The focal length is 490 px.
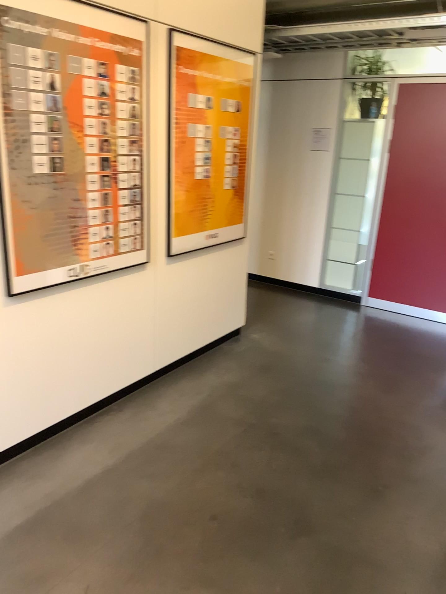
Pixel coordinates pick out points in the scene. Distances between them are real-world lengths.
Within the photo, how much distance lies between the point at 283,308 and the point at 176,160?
2204 millimetres

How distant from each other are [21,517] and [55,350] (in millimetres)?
807

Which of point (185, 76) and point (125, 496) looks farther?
point (185, 76)

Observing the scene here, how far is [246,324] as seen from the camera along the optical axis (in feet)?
14.3

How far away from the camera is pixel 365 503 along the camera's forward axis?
7.44 ft

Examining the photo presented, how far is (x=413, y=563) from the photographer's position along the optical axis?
6.43 ft

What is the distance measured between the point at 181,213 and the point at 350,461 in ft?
5.90

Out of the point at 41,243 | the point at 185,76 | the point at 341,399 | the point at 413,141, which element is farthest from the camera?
the point at 413,141

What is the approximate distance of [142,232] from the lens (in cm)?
293

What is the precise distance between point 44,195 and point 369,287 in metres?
3.53

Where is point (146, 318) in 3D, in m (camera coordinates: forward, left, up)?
(3.14, 0.48, -0.17)

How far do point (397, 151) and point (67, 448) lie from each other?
3.77 metres

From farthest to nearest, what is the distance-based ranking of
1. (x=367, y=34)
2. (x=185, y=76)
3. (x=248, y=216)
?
(x=248, y=216), (x=367, y=34), (x=185, y=76)

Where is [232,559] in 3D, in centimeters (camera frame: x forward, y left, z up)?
(194, -4, -106)

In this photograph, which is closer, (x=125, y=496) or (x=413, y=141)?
(x=125, y=496)

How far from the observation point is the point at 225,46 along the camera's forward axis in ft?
10.6

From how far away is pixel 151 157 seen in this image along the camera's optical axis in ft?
9.27

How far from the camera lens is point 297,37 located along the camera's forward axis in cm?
365

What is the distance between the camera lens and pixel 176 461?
2.50 m

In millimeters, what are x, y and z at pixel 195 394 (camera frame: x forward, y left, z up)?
(3172, 173, -667)

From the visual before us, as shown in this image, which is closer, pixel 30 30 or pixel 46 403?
pixel 30 30

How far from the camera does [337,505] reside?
88.5 inches

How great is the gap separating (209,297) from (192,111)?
1329mm
